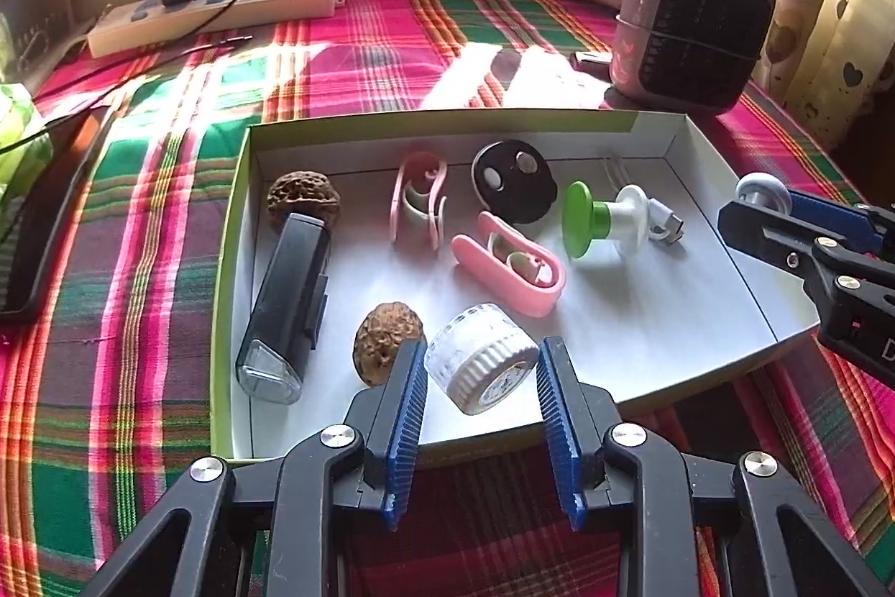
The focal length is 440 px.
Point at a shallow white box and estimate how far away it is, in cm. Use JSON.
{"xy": [233, 253], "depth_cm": 14.3}
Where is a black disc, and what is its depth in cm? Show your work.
Pixel: (514, 188)
Edge pixels: (492, 143), (536, 222)
Apparent span = √((536 − 492)² + (222 − 143)²) = 90 px
Physical span ≈ 4.1 cm
Depth = focal length × physical span ÷ apparent span = 440 × 4.1 ÷ 90 = 20.0 cm
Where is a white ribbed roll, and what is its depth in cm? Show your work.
Pixel: (482, 359)
Edge pixels: (443, 392), (515, 323)
Apparent span = √((515 − 443)² + (392 − 323)²) = 100 px
Physical span ≈ 2.6 cm
Depth = focal length × physical span ÷ apparent span = 440 × 2.6 ÷ 100 = 11.4 cm
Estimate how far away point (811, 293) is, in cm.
10.9
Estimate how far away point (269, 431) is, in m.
0.128
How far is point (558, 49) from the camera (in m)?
0.354
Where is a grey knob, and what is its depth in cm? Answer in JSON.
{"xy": [762, 190], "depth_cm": 14.9}
